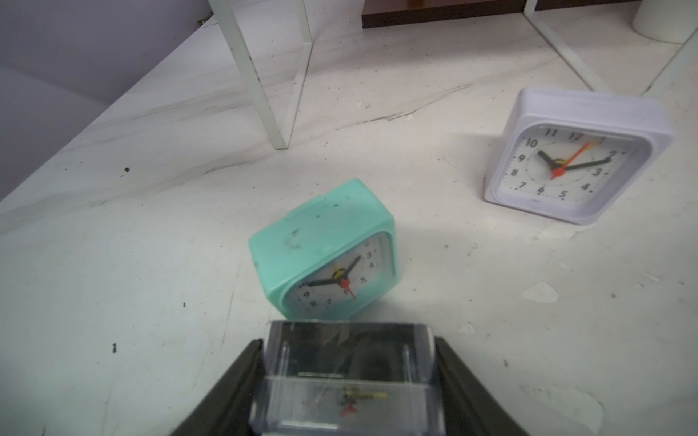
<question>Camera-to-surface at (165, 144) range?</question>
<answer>The surface at (165, 144) sits about 26.5 cm away.</answer>
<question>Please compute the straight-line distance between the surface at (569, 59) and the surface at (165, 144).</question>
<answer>Somewhere around 42.7 cm.</answer>
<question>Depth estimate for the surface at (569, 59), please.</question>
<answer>24.3 cm or so.</answer>
